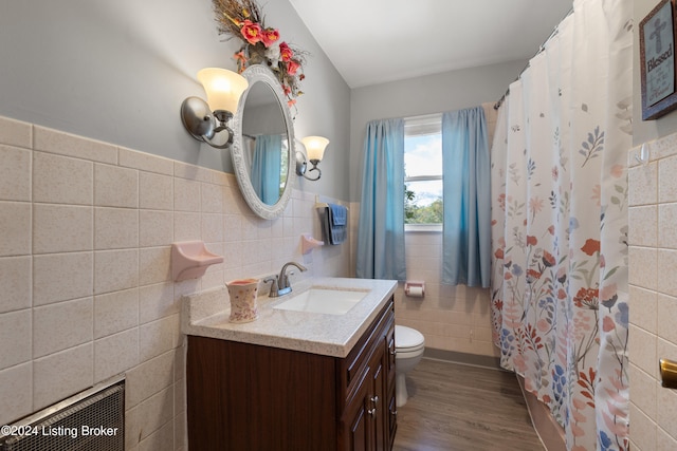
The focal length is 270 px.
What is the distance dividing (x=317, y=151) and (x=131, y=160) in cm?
108

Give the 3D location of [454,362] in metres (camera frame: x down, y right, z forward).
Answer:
(1.21, 1.02, 2.36)

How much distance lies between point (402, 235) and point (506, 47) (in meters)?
1.67

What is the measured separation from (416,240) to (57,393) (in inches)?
91.1

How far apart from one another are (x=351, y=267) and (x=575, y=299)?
1795mm

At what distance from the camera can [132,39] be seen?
81cm

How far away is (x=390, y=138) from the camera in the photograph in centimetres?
248

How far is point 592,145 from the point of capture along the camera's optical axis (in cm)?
99

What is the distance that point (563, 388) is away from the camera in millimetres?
1172

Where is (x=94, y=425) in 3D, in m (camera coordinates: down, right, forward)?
(0.52, -0.63, 0.69)

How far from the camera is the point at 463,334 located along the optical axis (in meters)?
2.32

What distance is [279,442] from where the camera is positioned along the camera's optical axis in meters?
0.82

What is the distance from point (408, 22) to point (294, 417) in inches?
90.3

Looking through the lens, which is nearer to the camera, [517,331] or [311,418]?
[311,418]

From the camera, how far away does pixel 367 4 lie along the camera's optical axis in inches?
66.2

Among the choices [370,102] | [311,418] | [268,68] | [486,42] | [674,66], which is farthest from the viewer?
[370,102]

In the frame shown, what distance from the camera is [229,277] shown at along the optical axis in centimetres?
114

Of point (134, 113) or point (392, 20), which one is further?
point (392, 20)

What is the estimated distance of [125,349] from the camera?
771mm

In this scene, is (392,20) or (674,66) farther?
(392,20)

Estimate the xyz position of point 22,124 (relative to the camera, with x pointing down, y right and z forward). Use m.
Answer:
(-0.22, -0.68, 0.58)

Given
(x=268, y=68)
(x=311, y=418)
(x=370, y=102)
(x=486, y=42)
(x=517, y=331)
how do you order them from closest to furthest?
(x=311, y=418)
(x=268, y=68)
(x=517, y=331)
(x=486, y=42)
(x=370, y=102)

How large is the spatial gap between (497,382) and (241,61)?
269cm
